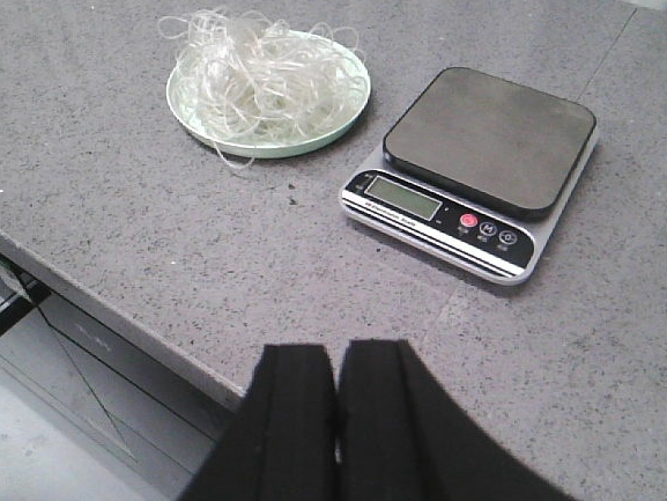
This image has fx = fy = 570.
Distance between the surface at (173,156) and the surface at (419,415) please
~43.0 centimeters
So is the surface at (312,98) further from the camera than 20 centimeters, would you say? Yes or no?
Yes
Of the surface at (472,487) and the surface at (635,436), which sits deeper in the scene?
The surface at (635,436) is farther.
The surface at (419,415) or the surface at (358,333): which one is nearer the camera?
Pretty sure it's the surface at (419,415).
